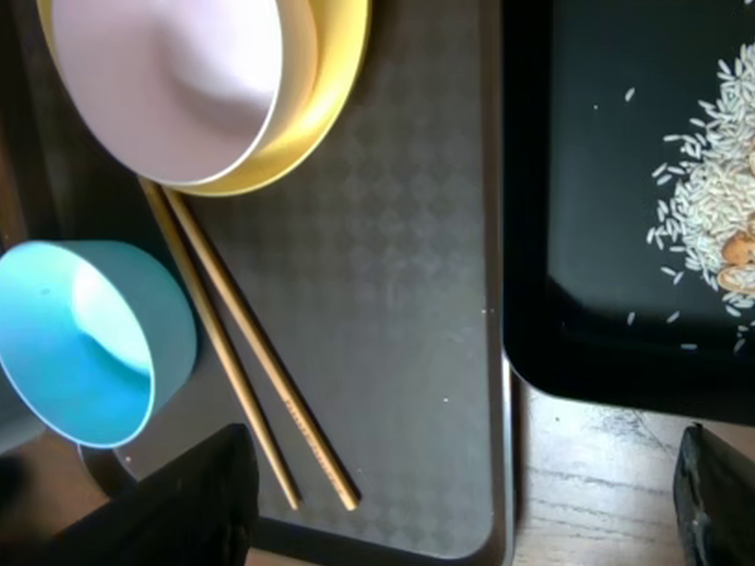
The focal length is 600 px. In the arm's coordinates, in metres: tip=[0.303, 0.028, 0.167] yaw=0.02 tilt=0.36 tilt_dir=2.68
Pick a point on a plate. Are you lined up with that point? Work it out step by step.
Plate: pixel (339, 2)
Going straight down, the gripper lands at: (591, 238)
Error right in the image ≈ -0.110 m
Error up in the image ≈ 0.097 m
Image right, in the arm's axes = (cos(yaw), sin(yaw)) = (cos(0.02), sin(0.02)) = (1.000, 0.020)
Image up, in the arm's axes = (-sin(yaw), cos(yaw)) = (-0.020, 1.000)
Move = error right · image right + error up · image up = -0.110 · (1.000, 0.020) + 0.097 · (-0.020, 1.000) = (-0.112, 0.095) m
Target = tip + move = (0.303, 0.028) + (-0.112, 0.095) = (0.191, 0.123) m
Distance to move = √((-0.112)² + 0.095²) = 0.147 m
Lined up (within 0.02 m)? 0.147 ≥ 0.02, so no
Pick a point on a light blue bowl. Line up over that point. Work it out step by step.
Light blue bowl: pixel (91, 326)
Going straight down, the gripper lands at: (591, 238)
Error right in the image ≈ -0.306 m
Error up in the image ≈ -0.083 m
Image right, in the arm's axes = (cos(yaw), sin(yaw)) = (cos(0.02), sin(0.02)) = (1.000, 0.020)
Image up, in the arm's axes = (-sin(yaw), cos(yaw)) = (-0.020, 1.000)
Move = error right · image right + error up · image up = -0.306 · (1.000, 0.020) + (-0.083) · (-0.020, 1.000) = (-0.304, -0.089) m
Target = tip + move = (0.303, 0.028) + (-0.304, -0.089) = (-0.001, -0.061) m
Distance to move = √((-0.304)² + (-0.089)²) = 0.317 m
Lined up before the move (within 0.02 m)? 0.317 ≥ 0.02, so no
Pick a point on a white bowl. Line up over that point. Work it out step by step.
White bowl: pixel (182, 26)
Going straight down, the gripper lands at: (591, 238)
Error right in the image ≈ -0.202 m
Error up in the image ≈ 0.091 m
Image right, in the arm's axes = (cos(yaw), sin(yaw)) = (cos(0.02), sin(0.02)) = (1.000, 0.020)
Image up, in the arm's axes = (-sin(yaw), cos(yaw)) = (-0.020, 1.000)
Move = error right · image right + error up · image up = -0.202 · (1.000, 0.020) + 0.091 · (-0.020, 1.000) = (-0.204, 0.087) m
Target = tip + move = (0.303, 0.028) + (-0.204, 0.087) = (0.099, 0.115) m
Distance to move = √((-0.204)² + 0.087²) = 0.222 m
Lined up before the move (within 0.02 m)? 0.222 ≥ 0.02, so no
